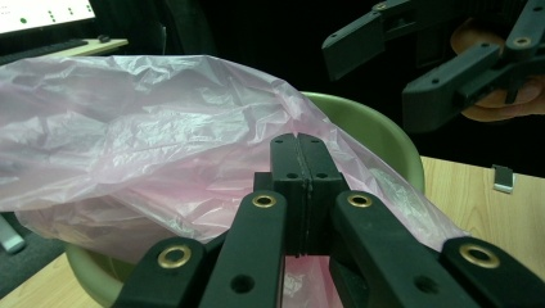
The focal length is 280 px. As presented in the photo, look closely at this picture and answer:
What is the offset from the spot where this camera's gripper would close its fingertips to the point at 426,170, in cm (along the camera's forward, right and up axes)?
(33.2, 23.7, -1.8)

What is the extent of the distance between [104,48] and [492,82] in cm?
169.8

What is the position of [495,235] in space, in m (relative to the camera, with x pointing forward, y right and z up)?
(0.333, 0.268, -0.098)

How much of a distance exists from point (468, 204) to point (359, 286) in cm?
39.5

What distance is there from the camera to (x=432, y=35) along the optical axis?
0.580 ft

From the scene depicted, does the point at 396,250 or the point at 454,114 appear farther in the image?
the point at 454,114

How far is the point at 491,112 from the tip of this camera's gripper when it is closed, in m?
0.157

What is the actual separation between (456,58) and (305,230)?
0.313ft

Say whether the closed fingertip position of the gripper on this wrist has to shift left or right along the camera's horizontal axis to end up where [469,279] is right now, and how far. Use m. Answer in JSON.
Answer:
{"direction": "right", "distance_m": 0.028}

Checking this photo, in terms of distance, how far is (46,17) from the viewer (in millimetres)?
1592

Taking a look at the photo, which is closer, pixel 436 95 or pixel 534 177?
pixel 436 95

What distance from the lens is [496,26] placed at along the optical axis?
0.158 m

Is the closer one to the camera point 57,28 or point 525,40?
point 525,40

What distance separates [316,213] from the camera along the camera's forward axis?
0.084m

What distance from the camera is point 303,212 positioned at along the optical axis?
0.084m

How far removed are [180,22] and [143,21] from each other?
72.2 cm

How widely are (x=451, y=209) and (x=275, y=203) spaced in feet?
1.281

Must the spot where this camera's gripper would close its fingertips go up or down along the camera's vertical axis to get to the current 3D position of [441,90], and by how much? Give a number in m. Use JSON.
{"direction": "up", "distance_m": 0.033}

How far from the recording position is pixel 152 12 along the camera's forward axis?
5.693 feet

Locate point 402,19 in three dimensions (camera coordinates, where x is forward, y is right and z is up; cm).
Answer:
(16.5, 7.8, 8.0)

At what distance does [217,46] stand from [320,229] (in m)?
1.410

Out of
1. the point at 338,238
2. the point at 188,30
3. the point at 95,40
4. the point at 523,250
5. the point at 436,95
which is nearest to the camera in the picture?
the point at 338,238

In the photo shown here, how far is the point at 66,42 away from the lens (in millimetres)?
1545

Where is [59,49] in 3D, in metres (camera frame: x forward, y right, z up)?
(1.405, -1.081, 0.534)

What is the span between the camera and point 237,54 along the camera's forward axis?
51.53 inches

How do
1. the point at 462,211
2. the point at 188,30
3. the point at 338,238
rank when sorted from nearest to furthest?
1. the point at 338,238
2. the point at 462,211
3. the point at 188,30

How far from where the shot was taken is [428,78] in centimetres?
11.2
